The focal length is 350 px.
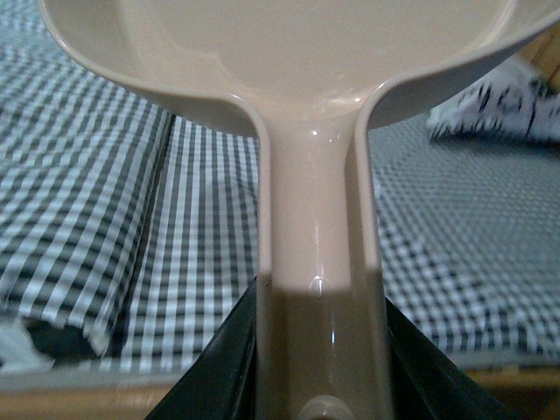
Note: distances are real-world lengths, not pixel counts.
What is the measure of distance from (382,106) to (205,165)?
52.7 centimetres

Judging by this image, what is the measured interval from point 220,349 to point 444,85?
0.093 metres

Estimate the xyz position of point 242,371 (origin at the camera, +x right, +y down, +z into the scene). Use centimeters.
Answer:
(-0.7, 3.1, 6.8)

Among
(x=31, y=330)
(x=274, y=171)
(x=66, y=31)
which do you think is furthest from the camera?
(x=31, y=330)

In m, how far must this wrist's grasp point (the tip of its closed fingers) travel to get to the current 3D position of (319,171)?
0.035

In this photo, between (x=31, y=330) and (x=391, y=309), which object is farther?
(x=31, y=330)

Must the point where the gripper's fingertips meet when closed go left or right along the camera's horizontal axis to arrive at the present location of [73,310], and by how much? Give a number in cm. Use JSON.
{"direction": "left", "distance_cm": 19.0}

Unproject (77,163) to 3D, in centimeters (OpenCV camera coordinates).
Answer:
(-23.8, -6.1, 40.8)

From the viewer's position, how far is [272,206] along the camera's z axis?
0.314ft

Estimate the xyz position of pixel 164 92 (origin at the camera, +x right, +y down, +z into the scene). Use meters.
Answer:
(-0.034, -0.036, 0.103)

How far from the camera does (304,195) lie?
0.339 ft

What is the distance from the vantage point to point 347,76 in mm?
167

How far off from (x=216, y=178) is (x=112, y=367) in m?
0.331

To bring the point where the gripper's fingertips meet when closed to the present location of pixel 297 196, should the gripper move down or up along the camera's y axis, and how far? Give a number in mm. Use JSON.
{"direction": "up", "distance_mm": 27}

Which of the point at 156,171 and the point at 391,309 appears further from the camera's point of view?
the point at 156,171

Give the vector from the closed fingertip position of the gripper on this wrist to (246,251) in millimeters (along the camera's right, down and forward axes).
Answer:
(-53, 27, 361)

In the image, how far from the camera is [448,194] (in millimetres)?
691

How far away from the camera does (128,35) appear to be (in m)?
0.183

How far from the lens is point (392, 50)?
167mm

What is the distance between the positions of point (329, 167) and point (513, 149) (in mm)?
1043

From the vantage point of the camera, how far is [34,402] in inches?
11.54

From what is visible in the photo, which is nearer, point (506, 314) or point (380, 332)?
point (380, 332)

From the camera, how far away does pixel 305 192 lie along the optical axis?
104 mm

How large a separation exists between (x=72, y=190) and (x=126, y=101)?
0.249 m

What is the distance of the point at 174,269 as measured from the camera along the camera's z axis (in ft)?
1.377

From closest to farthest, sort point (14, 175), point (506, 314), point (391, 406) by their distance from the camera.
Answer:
point (391, 406)
point (14, 175)
point (506, 314)

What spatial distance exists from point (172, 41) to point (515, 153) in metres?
1.004
